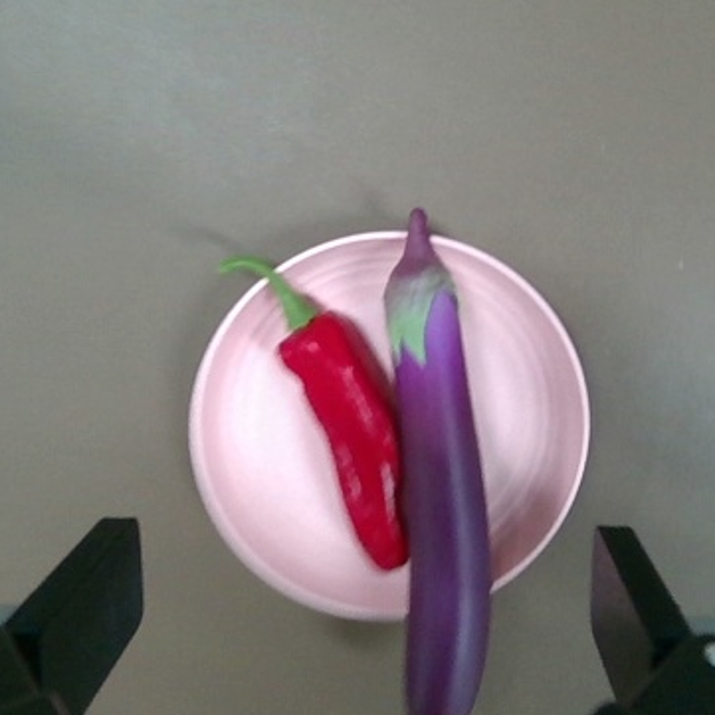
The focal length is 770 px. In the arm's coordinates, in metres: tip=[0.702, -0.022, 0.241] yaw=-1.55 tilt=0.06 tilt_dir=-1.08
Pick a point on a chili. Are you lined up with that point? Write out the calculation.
Chili: at (323, 349)
Spot straight below the gripper: (372, 384)
Gap right in the picture: about -0.023 m
Gap up in the picture: about 0.017 m
Picture right, in the arm's axes = (cos(yaw), sin(yaw)) = (cos(-1.55), sin(-1.55)) = (0.021, -1.000)
Picture up, in the arm's axes = (-sin(yaw), cos(yaw)) = (1.000, 0.021)
Move = gap right * picture right + gap up * picture up = -0.023 * (0.021, -1.000) + 0.017 * (1.000, 0.021) = (0.017, 0.023) m
Target = tip + move = (0.702, -0.022) + (0.017, 0.023) = (0.719, 0.001) m
Distance to move = sqrt(0.017^2 + 0.023^2) = 0.029 m
Lined up (within 0.02 m)? 0.029 >= 0.02, so no
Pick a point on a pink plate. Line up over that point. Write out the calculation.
Pink plate: at (258, 444)
Spot straight below the gripper: (372, 384)
Gap right in the picture: about -0.061 m
Gap up in the picture: about -0.036 m
Picture right, in the arm's axes = (cos(yaw), sin(yaw)) = (cos(-1.55), sin(-1.55)) = (0.021, -1.000)
Picture up, in the arm's axes = (-sin(yaw), cos(yaw)) = (1.000, 0.021)
Move = gap right * picture right + gap up * picture up = -0.061 * (0.021, -1.000) + (-0.036) * (1.000, 0.021) = (-0.037, 0.060) m
Target = tip + move = (0.702, -0.022) + (-0.037, 0.060) = (0.665, 0.038) m
Distance to move = sqrt((-0.037)^2 + 0.060^2) = 0.070 m
Already lined up (within 0.02 m)? 0.070 >= 0.02, so no
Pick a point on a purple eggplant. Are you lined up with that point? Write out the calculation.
Purple eggplant: at (442, 488)
Spot straight below the gripper: (372, 384)
Gap right in the picture: about 0.030 m
Gap up in the picture: about -0.044 m
Picture right, in the arm's axes = (cos(yaw), sin(yaw)) = (cos(-1.55), sin(-1.55)) = (0.021, -1.000)
Picture up, in the arm's axes = (-sin(yaw), cos(yaw)) = (1.000, 0.021)
Move = gap right * picture right + gap up * picture up = 0.030 * (0.021, -1.000) + (-0.044) * (1.000, 0.021) = (-0.043, -0.031) m
Target = tip + move = (0.702, -0.022) + (-0.043, -0.031) = (0.659, -0.053) m
Distance to move = sqrt((-0.043)^2 + (-0.031)^2) = 0.053 m
Lined up (within 0.02 m)? 0.053 >= 0.02, so no
